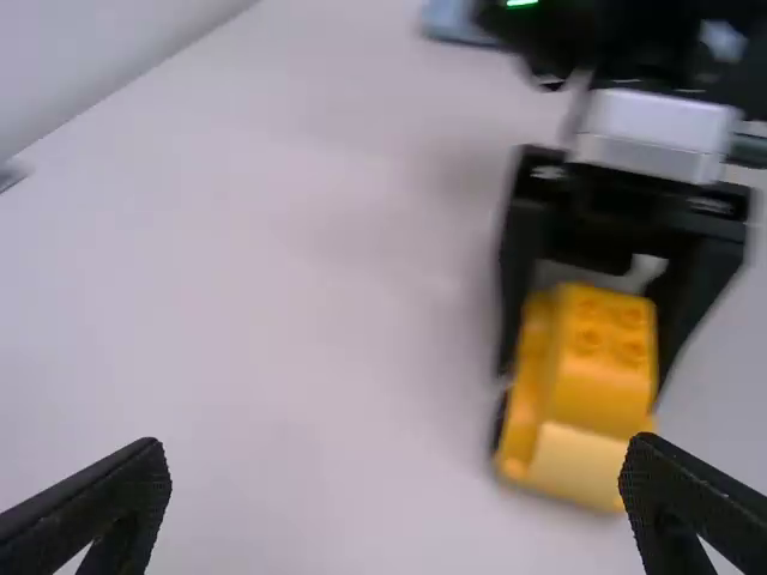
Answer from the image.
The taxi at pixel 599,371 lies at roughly 171 millimeters from the camera.
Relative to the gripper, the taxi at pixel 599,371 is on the right.
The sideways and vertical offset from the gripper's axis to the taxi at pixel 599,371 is 75 millimeters to the right and 29 millimeters down.
